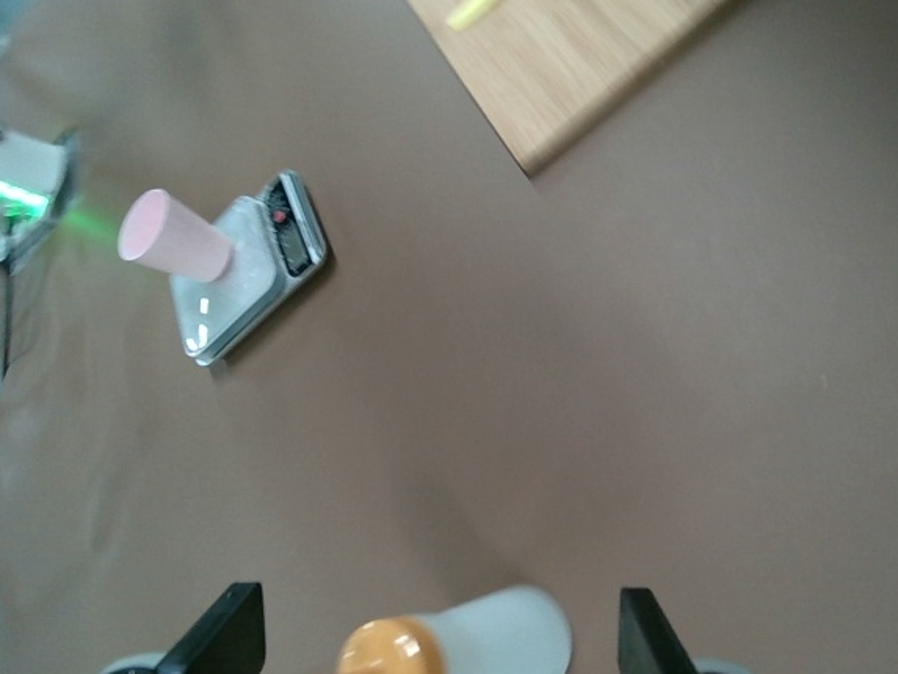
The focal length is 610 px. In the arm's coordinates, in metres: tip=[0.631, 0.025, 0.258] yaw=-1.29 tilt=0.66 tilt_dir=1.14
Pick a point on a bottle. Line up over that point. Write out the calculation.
Bottle: pixel (444, 665)
Spot straight below the gripper: (677, 574)
Gap right in the picture ≈ -0.091 m
Gap up in the picture ≈ -0.040 m
Picture right, in the arm's axes = (cos(yaw), sin(yaw)) = (cos(-1.29), sin(-1.29)) = (0.277, -0.961)
Picture up, in the arm's axes = (-sin(yaw), cos(yaw)) = (0.961, 0.277)
Move = gap right * picture right + gap up * picture up = -0.091 * (0.277, -0.961) + (-0.040) * (0.961, 0.277) = (-0.064, 0.076) m
Goal = tip + move = (0.631, 0.025) + (-0.064, 0.076) = (0.567, 0.101) m
Distance to move = sqrt((-0.064)^2 + 0.076^2) = 0.099 m
Lined up to begin with (within 0.02 m)? 0.099 >= 0.02, so no
